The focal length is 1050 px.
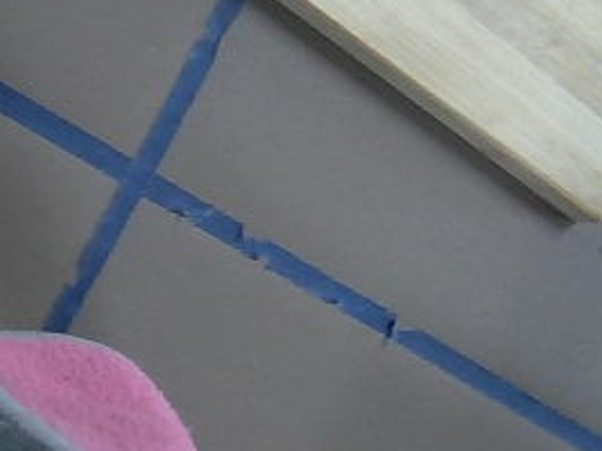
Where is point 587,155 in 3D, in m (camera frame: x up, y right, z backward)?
(0.029, 0.116, -0.457)

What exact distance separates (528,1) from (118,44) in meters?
0.166

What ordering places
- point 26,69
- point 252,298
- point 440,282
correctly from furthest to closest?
1. point 440,282
2. point 252,298
3. point 26,69

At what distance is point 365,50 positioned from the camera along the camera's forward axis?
0.412 meters

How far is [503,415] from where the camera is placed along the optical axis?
1.534 ft

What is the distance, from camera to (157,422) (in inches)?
7.85

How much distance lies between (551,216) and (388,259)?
79 millimetres

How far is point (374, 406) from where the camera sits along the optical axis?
44.0 centimetres

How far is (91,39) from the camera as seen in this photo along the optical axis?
379 mm

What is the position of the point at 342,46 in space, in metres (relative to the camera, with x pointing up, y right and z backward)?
(0.069, 0.015, -0.418)

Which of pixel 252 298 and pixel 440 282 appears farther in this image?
pixel 440 282

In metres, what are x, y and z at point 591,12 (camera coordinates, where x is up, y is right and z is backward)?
(0.086, 0.116, -0.452)

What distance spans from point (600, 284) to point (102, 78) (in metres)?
0.239

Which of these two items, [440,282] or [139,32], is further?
[440,282]

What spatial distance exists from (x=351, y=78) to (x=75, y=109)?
0.113m

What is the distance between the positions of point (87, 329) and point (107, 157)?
0.212 feet

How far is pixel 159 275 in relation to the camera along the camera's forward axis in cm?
39.7

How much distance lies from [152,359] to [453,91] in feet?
0.516

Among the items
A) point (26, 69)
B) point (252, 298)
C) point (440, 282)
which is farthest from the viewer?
point (440, 282)

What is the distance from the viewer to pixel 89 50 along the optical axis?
379mm

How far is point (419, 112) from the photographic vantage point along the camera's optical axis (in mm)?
439

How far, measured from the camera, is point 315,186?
1.383ft
